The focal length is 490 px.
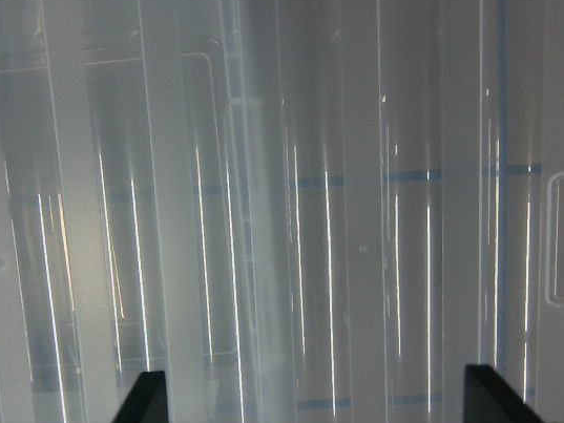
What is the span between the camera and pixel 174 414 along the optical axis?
0.307 m

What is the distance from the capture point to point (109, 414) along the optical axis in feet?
0.997

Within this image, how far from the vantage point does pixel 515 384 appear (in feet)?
1.021

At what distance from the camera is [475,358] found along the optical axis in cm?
30.6

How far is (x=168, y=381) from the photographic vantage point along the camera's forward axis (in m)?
0.303

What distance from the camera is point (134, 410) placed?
12.1 cm
